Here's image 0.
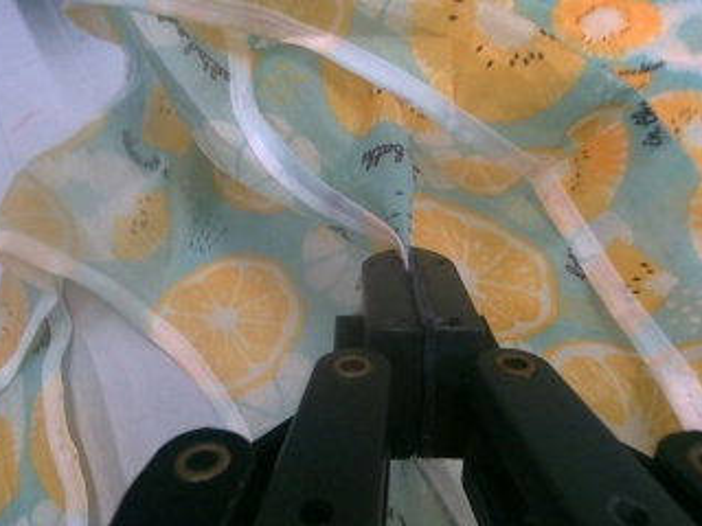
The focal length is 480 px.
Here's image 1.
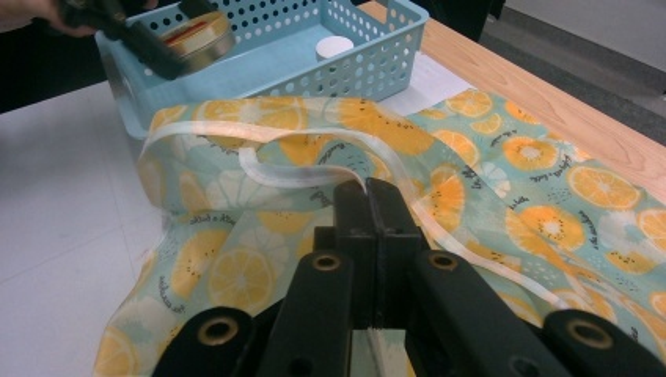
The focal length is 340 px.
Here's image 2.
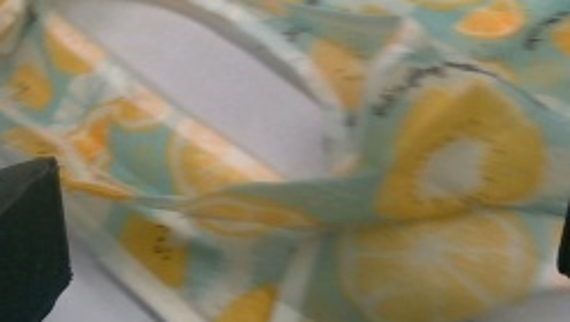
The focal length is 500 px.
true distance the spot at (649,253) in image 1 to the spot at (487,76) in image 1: 267 millimetres.
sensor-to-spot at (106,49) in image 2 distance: 216 millimetres.
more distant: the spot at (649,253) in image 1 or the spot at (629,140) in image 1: The spot at (629,140) in image 1.
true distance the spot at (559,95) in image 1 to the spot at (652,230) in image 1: 210 millimetres.
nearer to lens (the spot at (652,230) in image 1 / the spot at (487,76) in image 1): The spot at (652,230) in image 1.
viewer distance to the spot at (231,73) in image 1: 431 millimetres.
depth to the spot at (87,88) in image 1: 439 millimetres.
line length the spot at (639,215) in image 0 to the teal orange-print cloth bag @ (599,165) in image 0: 22 millimetres.
